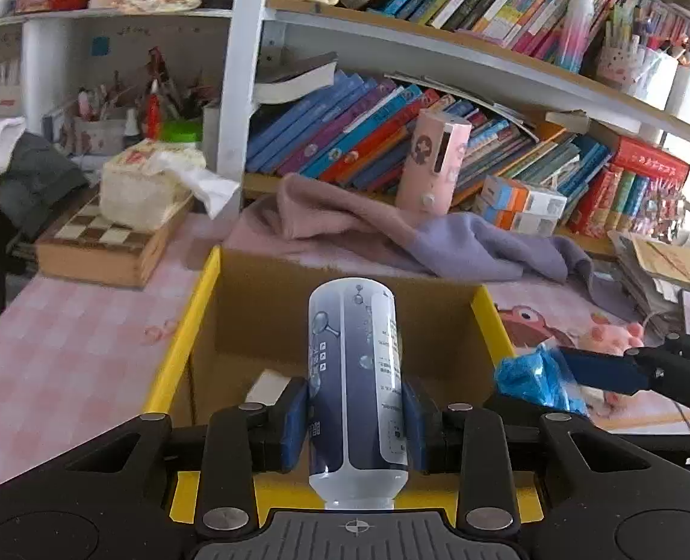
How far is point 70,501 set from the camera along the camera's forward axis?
57 millimetres

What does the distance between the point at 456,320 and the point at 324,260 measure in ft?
0.819

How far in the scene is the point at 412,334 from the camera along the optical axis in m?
0.403

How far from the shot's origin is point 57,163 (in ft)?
1.860

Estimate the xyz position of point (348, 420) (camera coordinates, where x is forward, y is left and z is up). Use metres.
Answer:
(0.126, -0.001, -0.041)

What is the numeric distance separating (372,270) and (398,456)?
483mm

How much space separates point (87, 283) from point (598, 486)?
1.739 feet

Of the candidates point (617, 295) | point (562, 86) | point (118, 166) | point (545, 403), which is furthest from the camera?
point (617, 295)

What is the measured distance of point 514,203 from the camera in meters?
0.682

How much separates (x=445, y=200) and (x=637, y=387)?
0.524 meters

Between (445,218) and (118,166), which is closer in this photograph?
(118,166)

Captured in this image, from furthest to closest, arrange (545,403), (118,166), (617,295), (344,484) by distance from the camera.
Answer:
(617,295)
(118,166)
(545,403)
(344,484)

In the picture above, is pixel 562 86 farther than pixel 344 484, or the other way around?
pixel 562 86

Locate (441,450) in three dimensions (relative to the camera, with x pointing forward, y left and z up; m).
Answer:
(0.094, -0.021, -0.038)

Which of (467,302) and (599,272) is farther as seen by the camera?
(599,272)

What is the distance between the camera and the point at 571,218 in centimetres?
78.3

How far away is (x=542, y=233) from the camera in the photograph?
72.3 centimetres

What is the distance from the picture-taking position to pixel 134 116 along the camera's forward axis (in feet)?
2.320

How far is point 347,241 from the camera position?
0.631 meters

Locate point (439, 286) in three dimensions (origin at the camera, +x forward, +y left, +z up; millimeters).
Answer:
(380, -81, -5)

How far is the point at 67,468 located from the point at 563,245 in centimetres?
73.6

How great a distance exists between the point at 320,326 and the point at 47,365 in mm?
347

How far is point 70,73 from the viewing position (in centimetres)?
71.1
